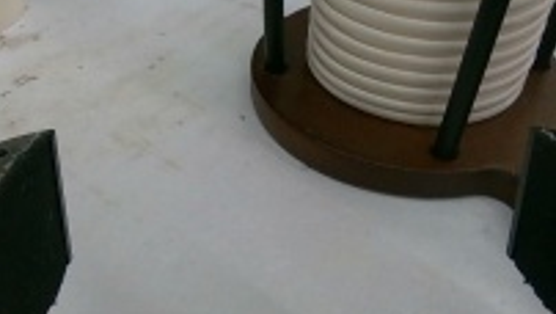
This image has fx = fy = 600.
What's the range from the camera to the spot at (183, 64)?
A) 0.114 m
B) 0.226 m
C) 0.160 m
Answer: B
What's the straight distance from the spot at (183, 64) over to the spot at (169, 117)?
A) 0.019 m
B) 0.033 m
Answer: B
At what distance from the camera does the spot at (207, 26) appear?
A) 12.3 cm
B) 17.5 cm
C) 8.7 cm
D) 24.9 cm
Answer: D
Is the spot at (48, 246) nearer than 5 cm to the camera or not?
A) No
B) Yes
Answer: A
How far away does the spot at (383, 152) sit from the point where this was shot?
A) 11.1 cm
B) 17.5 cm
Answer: B
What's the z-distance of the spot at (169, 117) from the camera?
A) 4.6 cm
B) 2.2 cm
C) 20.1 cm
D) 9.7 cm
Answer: C
